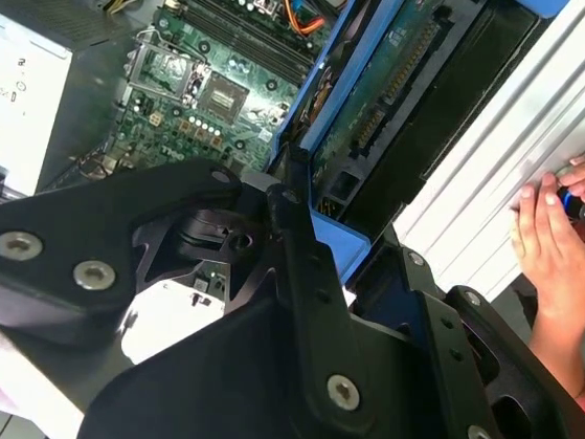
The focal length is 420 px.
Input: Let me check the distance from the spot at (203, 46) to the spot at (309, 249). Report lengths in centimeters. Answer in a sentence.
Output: A straight line from the spot at (203, 46) to the spot at (309, 249) would be 37.2 centimeters long.
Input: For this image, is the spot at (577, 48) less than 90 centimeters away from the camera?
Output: Yes
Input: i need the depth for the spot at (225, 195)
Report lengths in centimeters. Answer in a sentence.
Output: The spot at (225, 195) has a depth from the camera of 11.1 centimeters.
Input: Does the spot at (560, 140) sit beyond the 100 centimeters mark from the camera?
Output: No
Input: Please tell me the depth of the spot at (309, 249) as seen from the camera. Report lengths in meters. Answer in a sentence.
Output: Measured from the camera, the spot at (309, 249) is 0.097 meters away.
